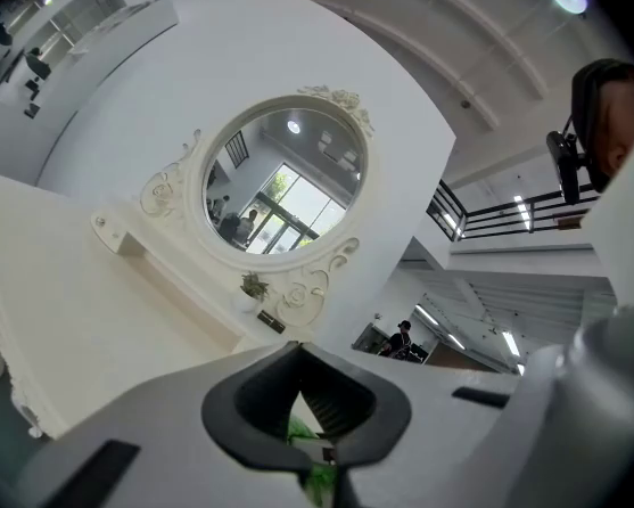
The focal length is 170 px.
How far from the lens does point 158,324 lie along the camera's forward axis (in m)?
0.236

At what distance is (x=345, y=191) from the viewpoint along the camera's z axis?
52.6cm

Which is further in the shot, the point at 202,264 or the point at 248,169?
the point at 248,169

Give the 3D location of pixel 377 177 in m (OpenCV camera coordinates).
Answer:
(0.194, -0.244, 0.514)

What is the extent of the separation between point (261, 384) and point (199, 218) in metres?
0.486

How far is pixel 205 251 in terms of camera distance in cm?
41.1

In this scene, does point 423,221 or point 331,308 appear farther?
point 423,221

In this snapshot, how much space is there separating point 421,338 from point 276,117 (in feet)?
18.885

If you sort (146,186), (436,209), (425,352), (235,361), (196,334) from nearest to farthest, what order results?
(235,361) → (196,334) → (146,186) → (436,209) → (425,352)

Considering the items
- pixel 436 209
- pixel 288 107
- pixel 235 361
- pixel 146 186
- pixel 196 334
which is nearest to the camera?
pixel 235 361

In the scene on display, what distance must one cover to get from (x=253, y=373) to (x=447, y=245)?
3.411 meters

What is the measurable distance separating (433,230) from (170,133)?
3219 millimetres

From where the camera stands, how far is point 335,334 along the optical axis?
515 millimetres

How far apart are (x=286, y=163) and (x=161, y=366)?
59.1cm

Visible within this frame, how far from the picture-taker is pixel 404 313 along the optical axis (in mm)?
3865

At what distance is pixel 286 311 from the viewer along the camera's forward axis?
443mm

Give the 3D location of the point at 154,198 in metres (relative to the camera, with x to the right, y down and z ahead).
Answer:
(-0.482, -0.173, 0.372)

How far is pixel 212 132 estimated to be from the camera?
410 millimetres

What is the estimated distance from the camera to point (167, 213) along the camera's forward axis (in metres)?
0.391

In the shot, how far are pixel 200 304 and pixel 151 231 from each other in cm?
26.6

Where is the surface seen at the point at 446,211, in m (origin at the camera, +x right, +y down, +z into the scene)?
(2.486, -0.818, 2.871)

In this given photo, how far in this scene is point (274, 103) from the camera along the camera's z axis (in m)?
0.469

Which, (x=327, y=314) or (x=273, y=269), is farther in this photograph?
(x=327, y=314)
